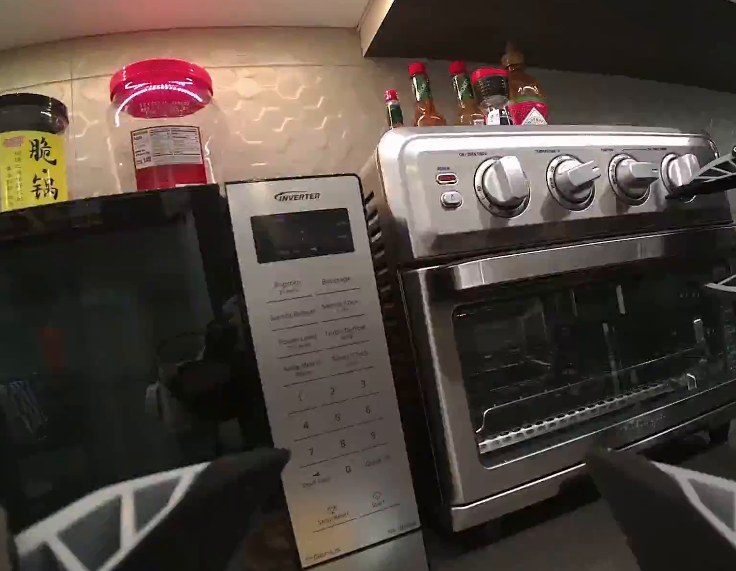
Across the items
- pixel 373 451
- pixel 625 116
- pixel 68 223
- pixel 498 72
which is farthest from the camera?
pixel 625 116

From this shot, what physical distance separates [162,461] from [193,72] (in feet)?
1.53

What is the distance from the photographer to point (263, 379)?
11.44 inches

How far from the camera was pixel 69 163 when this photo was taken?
2.068 feet

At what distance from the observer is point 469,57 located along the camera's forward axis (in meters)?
0.79

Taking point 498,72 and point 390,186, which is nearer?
point 390,186

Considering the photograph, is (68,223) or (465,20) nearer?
(68,223)

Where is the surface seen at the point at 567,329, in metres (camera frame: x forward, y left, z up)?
(0.380, -0.169, -0.035)

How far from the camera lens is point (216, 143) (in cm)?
68.6

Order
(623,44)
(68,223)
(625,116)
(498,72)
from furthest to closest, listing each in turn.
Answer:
1. (625,116)
2. (623,44)
3. (498,72)
4. (68,223)

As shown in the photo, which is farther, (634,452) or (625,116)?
(625,116)

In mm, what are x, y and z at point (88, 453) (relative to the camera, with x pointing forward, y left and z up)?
(260, 162, -93)

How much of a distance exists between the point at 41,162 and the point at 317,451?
0.39 meters

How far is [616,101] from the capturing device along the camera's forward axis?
90.8cm

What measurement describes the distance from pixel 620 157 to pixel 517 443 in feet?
0.90

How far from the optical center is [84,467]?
0.848 feet

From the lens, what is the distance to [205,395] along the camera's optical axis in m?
0.28

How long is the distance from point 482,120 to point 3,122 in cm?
52.4

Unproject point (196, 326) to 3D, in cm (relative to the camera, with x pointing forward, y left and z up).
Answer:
(28.4, 10.2, -2.3)

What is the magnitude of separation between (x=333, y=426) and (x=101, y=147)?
0.56 m

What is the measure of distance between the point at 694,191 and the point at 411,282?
273mm

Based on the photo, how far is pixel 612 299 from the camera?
1.293 feet

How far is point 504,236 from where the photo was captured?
1.205 feet
